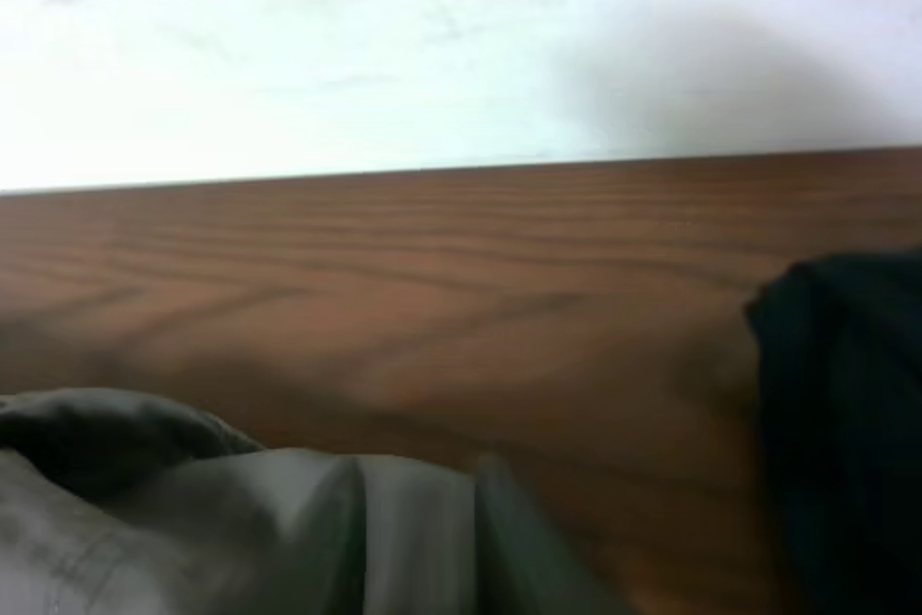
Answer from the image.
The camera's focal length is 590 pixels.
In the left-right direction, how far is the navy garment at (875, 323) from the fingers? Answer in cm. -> 10 centimeters right or so.
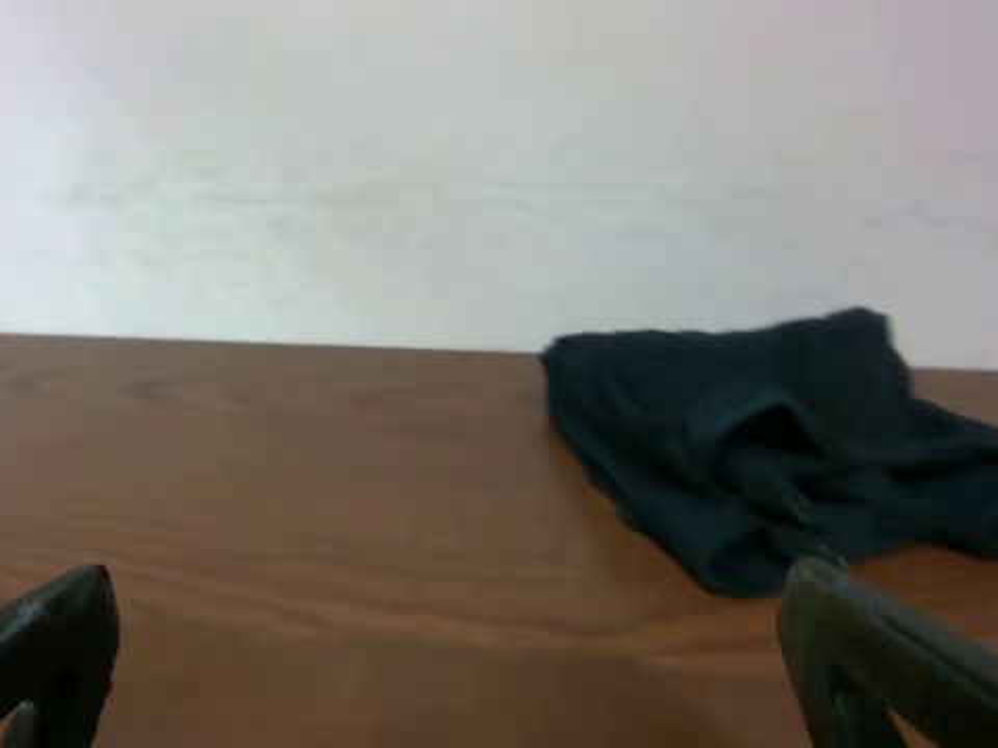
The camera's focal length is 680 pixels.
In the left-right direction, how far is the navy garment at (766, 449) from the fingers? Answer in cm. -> 18 centimeters right or so.
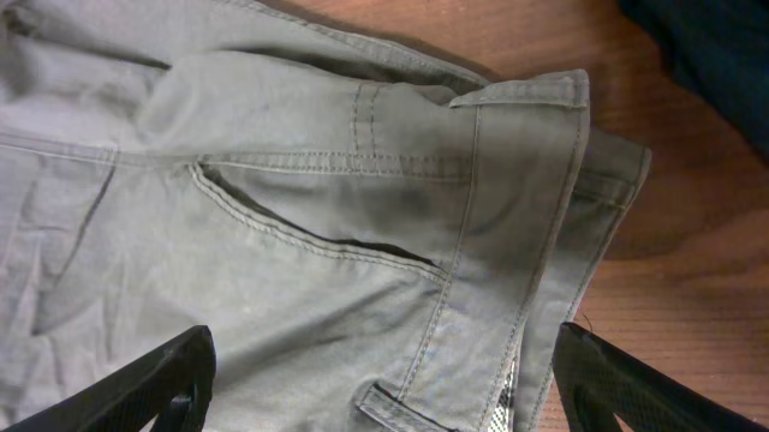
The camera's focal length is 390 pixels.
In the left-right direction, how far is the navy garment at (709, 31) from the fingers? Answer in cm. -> 13 centimeters right or so.
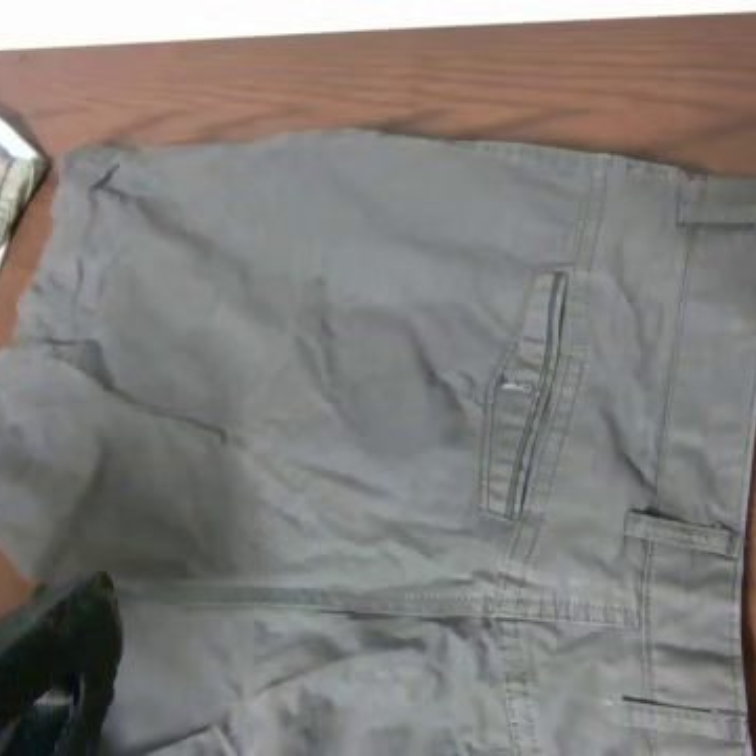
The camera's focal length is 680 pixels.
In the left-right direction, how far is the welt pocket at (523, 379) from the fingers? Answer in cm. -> 4 centimeters right or so.
